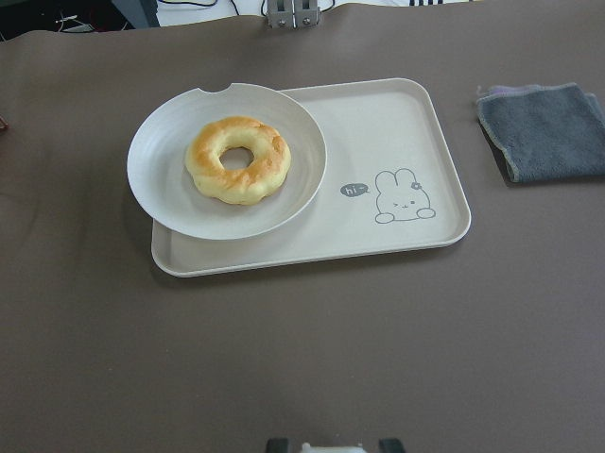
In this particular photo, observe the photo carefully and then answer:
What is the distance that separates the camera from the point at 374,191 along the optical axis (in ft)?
1.486

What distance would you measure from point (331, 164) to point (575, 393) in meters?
0.301

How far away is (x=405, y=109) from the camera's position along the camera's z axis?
50.5cm

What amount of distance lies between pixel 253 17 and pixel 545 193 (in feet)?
1.411

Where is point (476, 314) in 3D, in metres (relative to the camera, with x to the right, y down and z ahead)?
(0.153, 0.076, 0.387)

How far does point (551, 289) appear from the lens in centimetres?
39.6

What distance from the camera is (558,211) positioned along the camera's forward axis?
0.434 m

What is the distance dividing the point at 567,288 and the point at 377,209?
0.185m

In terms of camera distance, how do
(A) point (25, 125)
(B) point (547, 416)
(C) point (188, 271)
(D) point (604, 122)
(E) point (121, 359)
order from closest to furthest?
(B) point (547, 416) → (E) point (121, 359) → (C) point (188, 271) → (D) point (604, 122) → (A) point (25, 125)

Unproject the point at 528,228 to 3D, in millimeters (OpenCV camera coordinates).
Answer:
(219, 0, 426)

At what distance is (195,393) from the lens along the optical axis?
364 millimetres

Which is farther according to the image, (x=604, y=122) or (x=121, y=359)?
(x=604, y=122)

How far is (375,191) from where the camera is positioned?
0.453 m

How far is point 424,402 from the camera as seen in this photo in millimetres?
353

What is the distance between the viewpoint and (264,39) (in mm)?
578

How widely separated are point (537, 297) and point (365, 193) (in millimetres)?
185

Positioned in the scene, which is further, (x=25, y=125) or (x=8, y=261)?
(x=25, y=125)

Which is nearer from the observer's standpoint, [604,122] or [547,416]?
[547,416]

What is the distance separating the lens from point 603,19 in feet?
1.874

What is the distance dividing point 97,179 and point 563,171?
0.487 meters

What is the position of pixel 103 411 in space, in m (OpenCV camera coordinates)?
(-0.164, 0.150, 0.360)

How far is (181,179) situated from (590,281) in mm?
402

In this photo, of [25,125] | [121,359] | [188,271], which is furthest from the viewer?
[25,125]
